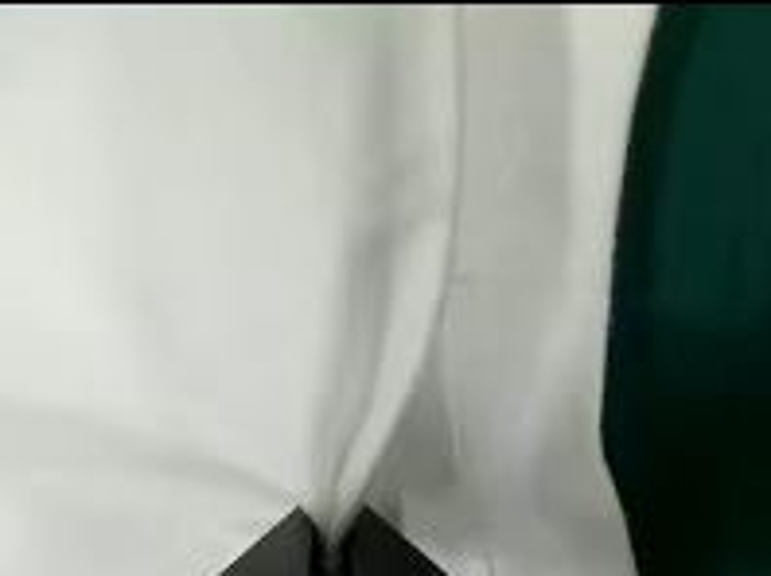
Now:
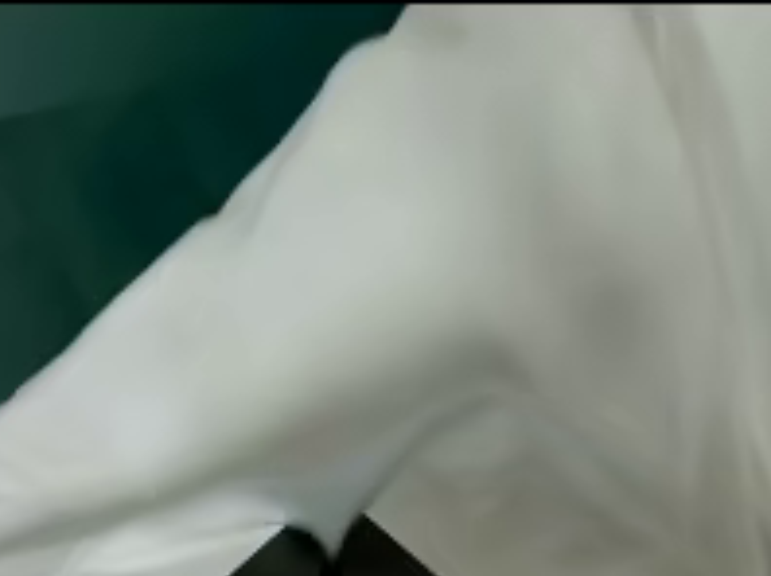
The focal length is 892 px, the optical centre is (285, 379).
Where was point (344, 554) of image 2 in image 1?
on the gripper
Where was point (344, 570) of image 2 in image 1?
on the gripper
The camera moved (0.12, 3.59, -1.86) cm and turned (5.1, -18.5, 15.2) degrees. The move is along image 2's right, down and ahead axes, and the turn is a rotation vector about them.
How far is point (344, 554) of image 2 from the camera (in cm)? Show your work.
Match in image 1: it moves with the camera, so can't triangulate
Depth ≈ 16.7 cm
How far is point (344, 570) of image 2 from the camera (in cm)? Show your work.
Match in image 1: it moves with the camera, so can't triangulate
Depth ≈ 16.3 cm
